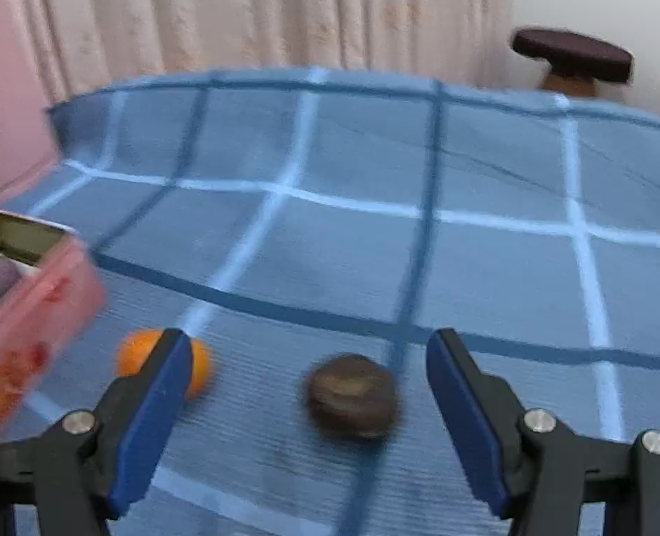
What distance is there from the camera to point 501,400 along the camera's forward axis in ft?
0.273

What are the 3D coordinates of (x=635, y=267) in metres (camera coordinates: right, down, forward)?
(0.194, 0.005, 0.223)

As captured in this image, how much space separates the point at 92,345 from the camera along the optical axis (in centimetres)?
20.9

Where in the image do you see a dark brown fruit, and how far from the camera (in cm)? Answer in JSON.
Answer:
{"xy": [353, 396], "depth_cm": 16.0}

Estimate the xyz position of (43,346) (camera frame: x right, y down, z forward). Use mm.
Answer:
(-149, 45, 187)

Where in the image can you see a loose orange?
[134,353]

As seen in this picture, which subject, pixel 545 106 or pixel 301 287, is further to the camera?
pixel 545 106

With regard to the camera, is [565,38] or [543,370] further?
[565,38]

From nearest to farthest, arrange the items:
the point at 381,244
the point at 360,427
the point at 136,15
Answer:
the point at 360,427
the point at 381,244
the point at 136,15

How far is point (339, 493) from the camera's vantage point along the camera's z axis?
150mm

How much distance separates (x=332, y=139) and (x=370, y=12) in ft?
4.460

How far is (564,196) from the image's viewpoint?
0.890ft

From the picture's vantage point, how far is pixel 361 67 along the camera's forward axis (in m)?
1.449

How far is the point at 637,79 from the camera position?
1.719m

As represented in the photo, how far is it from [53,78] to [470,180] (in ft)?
3.238

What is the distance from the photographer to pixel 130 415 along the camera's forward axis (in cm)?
7.8

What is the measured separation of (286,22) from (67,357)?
1318 mm

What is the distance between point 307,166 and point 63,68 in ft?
2.976

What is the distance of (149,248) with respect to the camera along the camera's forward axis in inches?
10.70
